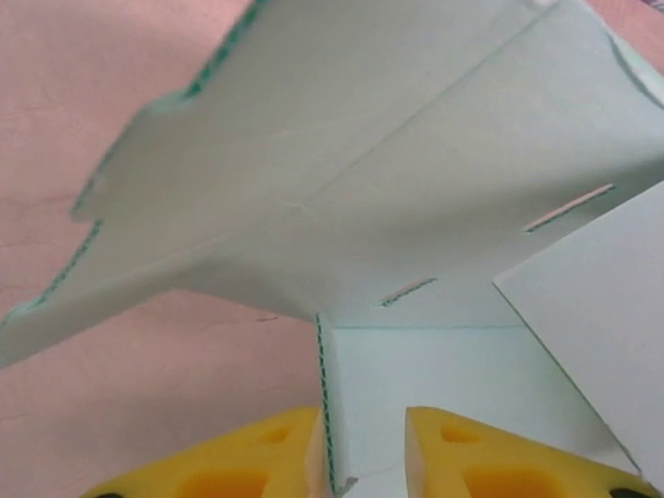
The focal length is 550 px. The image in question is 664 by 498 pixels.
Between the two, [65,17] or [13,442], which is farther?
[65,17]

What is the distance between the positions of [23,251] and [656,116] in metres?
0.191

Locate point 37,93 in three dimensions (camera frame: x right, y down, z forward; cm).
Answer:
(-11.3, -6.0, 21.4)

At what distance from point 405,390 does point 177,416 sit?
88 millimetres

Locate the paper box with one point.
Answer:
(381, 155)

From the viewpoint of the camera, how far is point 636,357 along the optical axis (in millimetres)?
73

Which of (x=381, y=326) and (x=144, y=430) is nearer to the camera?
(x=381, y=326)

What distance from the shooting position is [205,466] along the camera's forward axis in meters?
0.073

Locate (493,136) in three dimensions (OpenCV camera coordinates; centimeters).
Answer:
(2.7, -1.9, 8.9)

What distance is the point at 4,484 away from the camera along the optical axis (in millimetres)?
167

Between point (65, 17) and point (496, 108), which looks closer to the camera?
point (496, 108)

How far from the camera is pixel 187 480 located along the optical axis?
0.071 metres

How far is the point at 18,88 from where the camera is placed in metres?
0.211

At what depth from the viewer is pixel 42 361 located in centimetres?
18.3

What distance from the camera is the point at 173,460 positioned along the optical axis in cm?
7.4

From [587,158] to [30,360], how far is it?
0.174 m

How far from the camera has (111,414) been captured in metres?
0.186

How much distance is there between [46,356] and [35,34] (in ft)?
0.427
